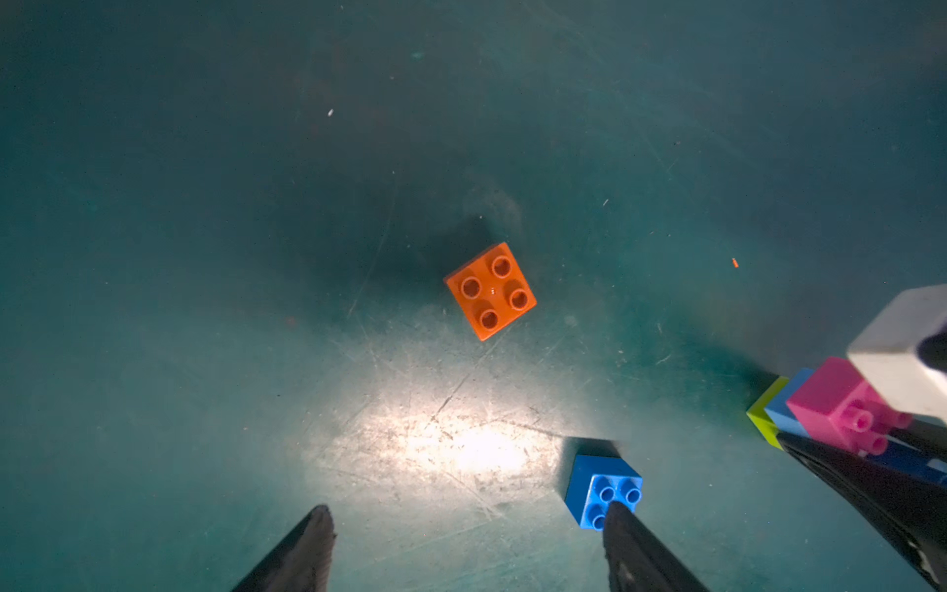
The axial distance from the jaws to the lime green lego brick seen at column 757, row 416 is 9.1 cm.
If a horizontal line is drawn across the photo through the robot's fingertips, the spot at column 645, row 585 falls below it.
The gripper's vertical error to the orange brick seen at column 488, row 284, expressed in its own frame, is 3.0 cm up.
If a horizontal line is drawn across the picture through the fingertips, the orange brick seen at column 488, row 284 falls above it.
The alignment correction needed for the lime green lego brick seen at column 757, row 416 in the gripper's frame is 17.7 cm to the right and 5.6 cm down.
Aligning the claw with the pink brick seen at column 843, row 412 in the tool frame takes 18.0 cm to the right and 2.3 cm down.
